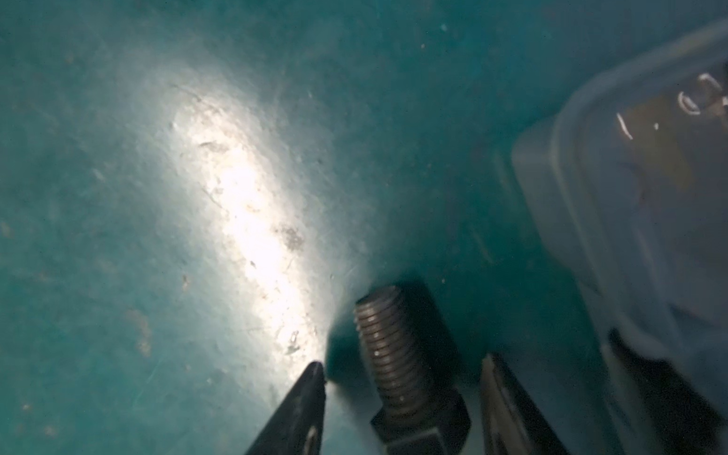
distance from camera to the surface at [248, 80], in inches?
3.8 in
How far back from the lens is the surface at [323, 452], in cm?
10.9 cm
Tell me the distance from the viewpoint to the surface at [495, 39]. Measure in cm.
8.3 cm
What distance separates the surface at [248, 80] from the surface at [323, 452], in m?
0.113 m
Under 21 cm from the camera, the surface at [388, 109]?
yes
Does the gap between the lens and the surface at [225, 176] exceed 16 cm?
no
